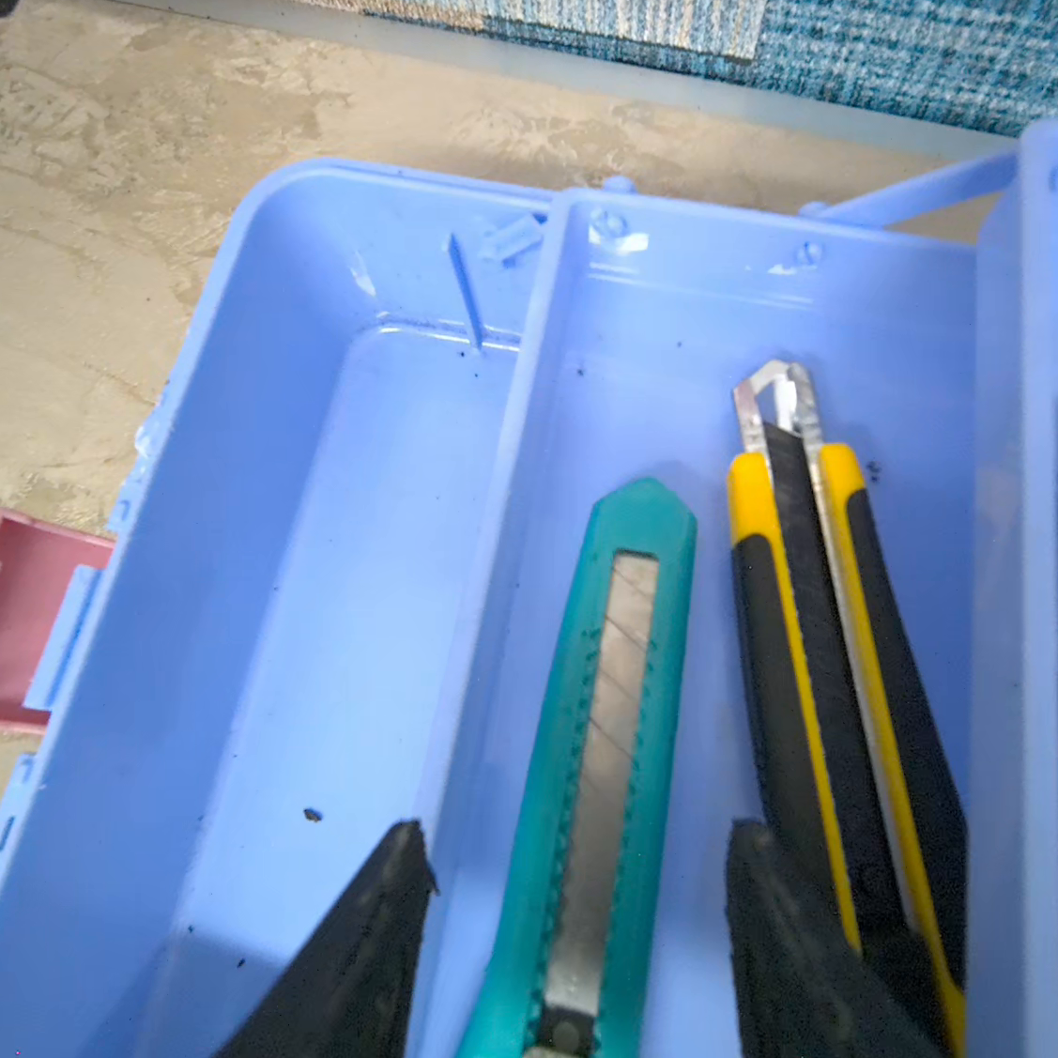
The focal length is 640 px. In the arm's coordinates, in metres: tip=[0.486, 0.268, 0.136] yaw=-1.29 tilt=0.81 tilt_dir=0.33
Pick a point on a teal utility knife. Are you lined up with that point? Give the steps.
Teal utility knife: at (611, 680)
Spot straight below the gripper: (576, 840)
Offset right in the picture ≈ 0.007 m
Offset up in the picture ≈ 0.028 m
Picture right, in the arm's axes = (cos(yaw), sin(yaw)) = (cos(-1.29), sin(-1.29)) = (0.277, -0.961)
Picture up, in the arm's axes = (-sin(yaw), cos(yaw)) = (0.961, 0.277)
Move = offset right × picture right + offset up × picture up = 0.007 × (0.277, -0.961) + 0.028 × (0.961, 0.277) = (0.029, 0.001) m
New position = tip + move = (0.486, 0.268) + (0.029, 0.001) = (0.515, 0.269) m
Distance to move = √(0.029² + 0.001²) = 0.029 m
Lined up (within 0.02 m)? 0.029 ≥ 0.02, so no
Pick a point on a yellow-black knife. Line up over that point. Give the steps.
Yellow-black knife: at (818, 633)
Spot straight below the gripper: (576, 840)
Offset right in the picture ≈ 0.049 m
Offset up in the picture ≈ 0.037 m
Picture right, in the arm's axes = (cos(yaw), sin(yaw)) = (cos(-1.29), sin(-1.29)) = (0.277, -0.961)
Picture up, in the arm's axes = (-sin(yaw), cos(yaw)) = (0.961, 0.277)
Move = offset right × picture right + offset up × picture up = 0.049 × (0.277, -0.961) + 0.037 × (0.961, 0.277) = (0.049, -0.037) m
New position = tip + move = (0.486, 0.268) + (0.049, -0.037) = (0.535, 0.231) m
Distance to move = √(0.049² + (-0.037)²) = 0.061 m
Lined up already (within 0.02 m)? 0.061 ≥ 0.02, so no
